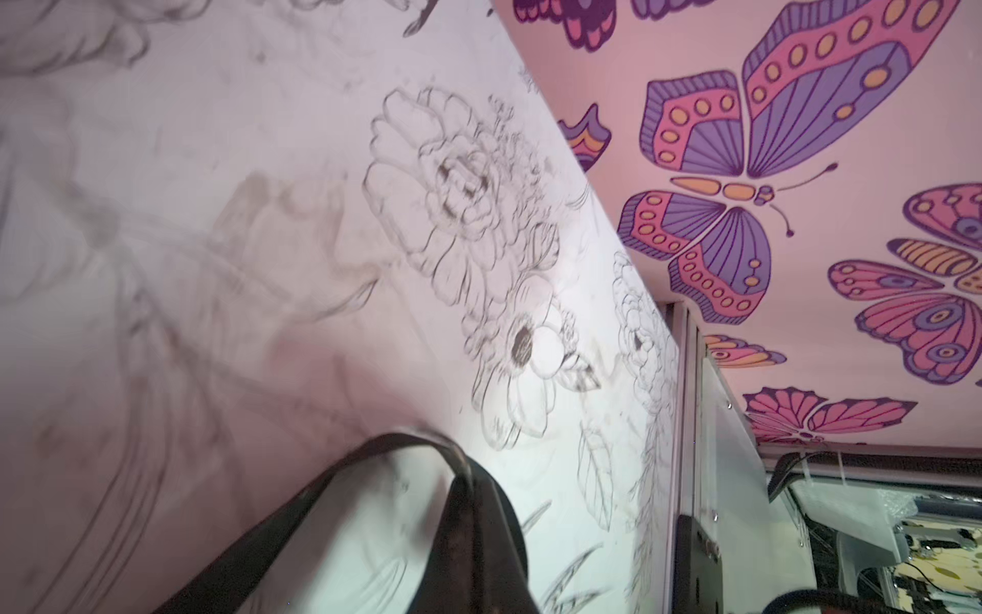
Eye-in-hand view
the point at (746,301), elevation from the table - 5.5 centimeters.
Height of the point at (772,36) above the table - 12.5 centimeters.
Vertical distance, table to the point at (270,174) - 0.0 centimeters.
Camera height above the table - 11.6 centimeters.
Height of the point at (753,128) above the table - 10.2 centimeters.
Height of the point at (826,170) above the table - 13.4 centimeters.
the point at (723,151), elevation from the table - 8.0 centimeters.
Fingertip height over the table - 3.8 centimeters.
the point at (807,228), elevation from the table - 11.4 centimeters.
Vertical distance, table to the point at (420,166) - 0.0 centimeters.
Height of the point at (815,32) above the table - 14.4 centimeters.
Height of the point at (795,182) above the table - 11.6 centimeters.
